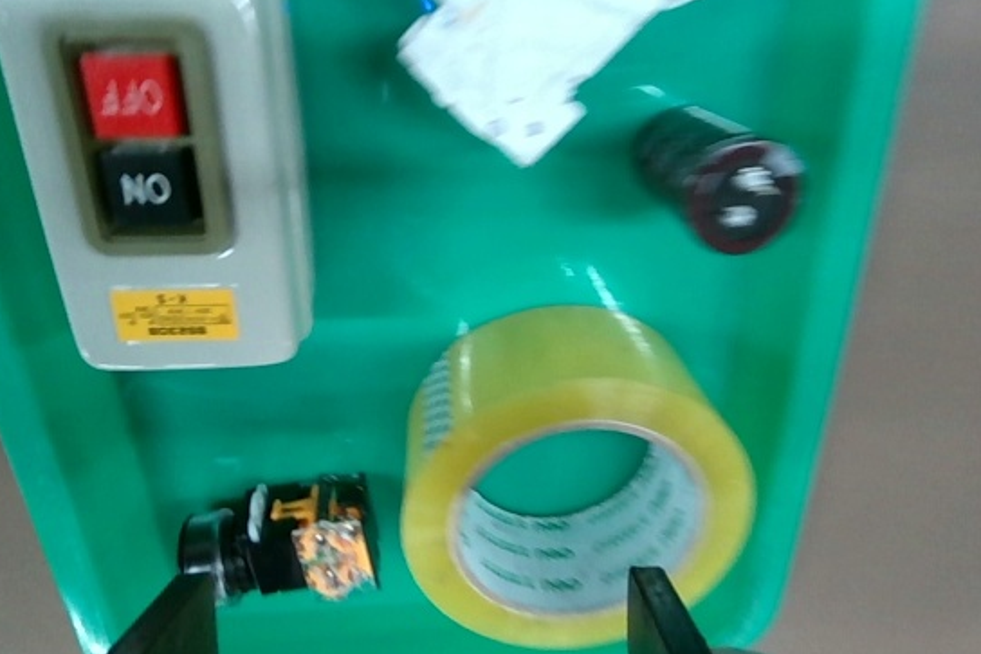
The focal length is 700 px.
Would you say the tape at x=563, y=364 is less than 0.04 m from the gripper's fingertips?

nope

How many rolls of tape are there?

There is one roll of tape.

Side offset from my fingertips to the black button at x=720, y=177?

right 0.072 m

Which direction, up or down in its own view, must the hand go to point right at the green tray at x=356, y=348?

up

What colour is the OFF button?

The OFF button is red.

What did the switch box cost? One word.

Unknown

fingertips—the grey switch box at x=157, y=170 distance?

0.114 m

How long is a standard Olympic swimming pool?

50 metres

